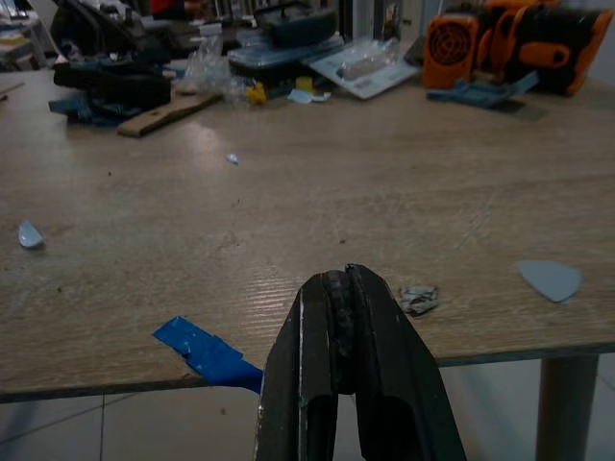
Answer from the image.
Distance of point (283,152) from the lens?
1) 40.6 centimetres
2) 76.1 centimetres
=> 1)
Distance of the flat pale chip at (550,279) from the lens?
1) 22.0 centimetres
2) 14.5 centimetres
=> 1)
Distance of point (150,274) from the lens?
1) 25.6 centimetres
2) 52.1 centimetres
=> 1)
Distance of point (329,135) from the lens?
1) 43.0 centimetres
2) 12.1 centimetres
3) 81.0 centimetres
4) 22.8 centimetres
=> 1)
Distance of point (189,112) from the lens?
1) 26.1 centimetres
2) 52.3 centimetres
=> 2)
